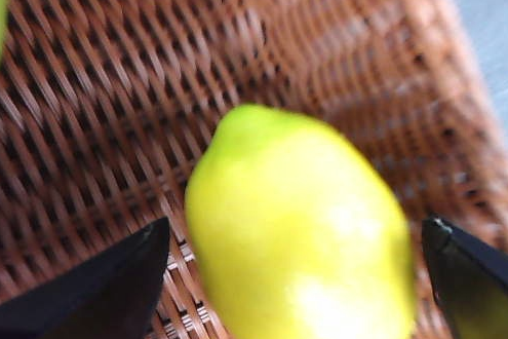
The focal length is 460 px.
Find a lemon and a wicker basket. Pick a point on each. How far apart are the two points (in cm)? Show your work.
Lemon: pixel (301, 239), depth ≈ 10.8 cm
Wicker basket: pixel (165, 7), depth ≈ 15.2 cm
Offset across the image ≈ 7.9 cm
Depth offset = 15.2 - 10.8 = 4.4 cm
Distance = √(offset across the image² + depth offset²) = √(7.9² + 4.4²) = 9.0 cm
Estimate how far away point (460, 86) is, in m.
0.125
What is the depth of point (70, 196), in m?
0.140
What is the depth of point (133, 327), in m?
0.106
